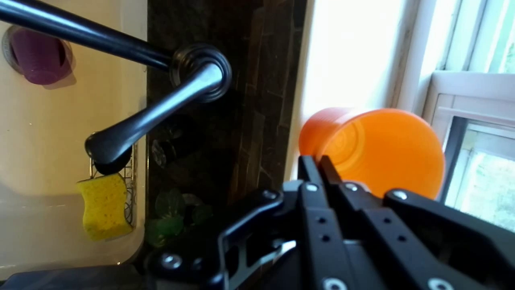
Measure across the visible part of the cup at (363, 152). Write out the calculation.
Real span ≈ 8.6 cm
Endpoints: (299, 151), (444, 154)
Span in pixels = sqrt((444 - 299)^2 + (154 - 151)^2) = 145 px
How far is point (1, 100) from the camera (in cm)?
57.6
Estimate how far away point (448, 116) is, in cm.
23.8
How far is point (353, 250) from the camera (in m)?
0.093
